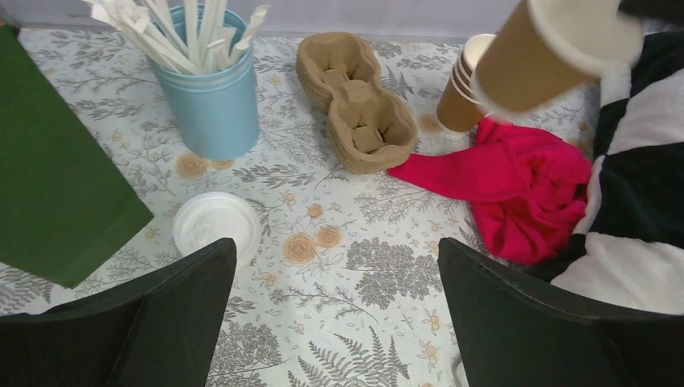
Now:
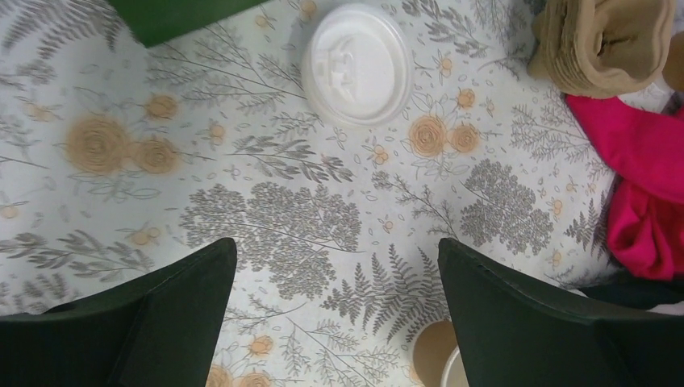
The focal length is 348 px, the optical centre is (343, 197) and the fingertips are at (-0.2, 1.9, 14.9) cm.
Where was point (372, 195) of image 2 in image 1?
[275, 311]
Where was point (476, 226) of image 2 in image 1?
[375, 294]
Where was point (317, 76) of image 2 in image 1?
[189, 249]
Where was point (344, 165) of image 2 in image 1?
[243, 299]
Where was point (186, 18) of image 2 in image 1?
[93, 257]
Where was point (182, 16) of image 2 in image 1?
[89, 257]
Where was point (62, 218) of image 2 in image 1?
out of view
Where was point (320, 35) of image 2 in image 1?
[182, 225]
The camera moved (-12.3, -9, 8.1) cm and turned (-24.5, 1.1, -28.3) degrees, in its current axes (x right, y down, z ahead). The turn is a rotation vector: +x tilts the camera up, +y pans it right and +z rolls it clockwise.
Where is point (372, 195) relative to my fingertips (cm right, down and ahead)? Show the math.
Same point in image 1: (275, 311)
Lens distortion: small
Without the rotation = (275, 311) rotated by (24.5, -1.1, 28.3) degrees = (261, 118)
Disparity in x = 261 − 372 = -111 px
Pixels from centre = 261 − 343 = -82 px
Depth = (focal length × move right − pixels from centre × move ahead) ÷ disparity = (348 × (-12.3) − (-82) × 8.1) ÷ (-111) = (-4280.4 − (-664.2)) ÷ (-111) = -3616.2 ÷ (-111) = 32.6 cm
Right of the camera = (x − centre x) × depth ÷ focal length = (372 − 343) × 32.6 ÷ 348 = 2.7 cm
Down from the camera = (y − centre y) × depth ÷ focal length = (195 − 197) × 32.6 ÷ 348 = -0.2 cm
Offset = (right, down, depth) − fingertips = (2.7, -0.2, 32.6) − (-0.2, 1.9, 14.9) = (2.9, -2.1, 17.7) cm
Between the fingers? no
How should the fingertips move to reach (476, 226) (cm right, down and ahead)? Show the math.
Same point in image 1: (375, 294)
Lens distortion: small
Without the rotation = (375, 294) rotated by (24.5, -1.1, 28.3) degrees = (355, 150)
Disparity in x = 355 − 476 = -121 px
Pixels from centre = 355 − 343 = 12 px
Depth = (focal length × move right − pixels from centre × move ahead) ÷ disparity = (348 × (-12.3) − 12 × 8.1) ÷ (-121) = (-4280.4 − 97.2) ÷ (-121) = -4377.6 ÷ (-121) = 36.2 cm
Right of the camera = (x − centre x) × depth ÷ focal length = (476 − 343) × 36.2 ÷ 348 = 13.8 cm
Down from the camera = (y − centre y) × depth ÷ focal length = (226 − 197) × 36.2 ÷ 348 = 3.0 cm
Offset = (right, down, depth) − fingertips = (13.8, 3.0, 36.2) − (-0.2, 1.9, 14.9) = (14.0, 1.1, 21.3) cm
Between the fingers? no
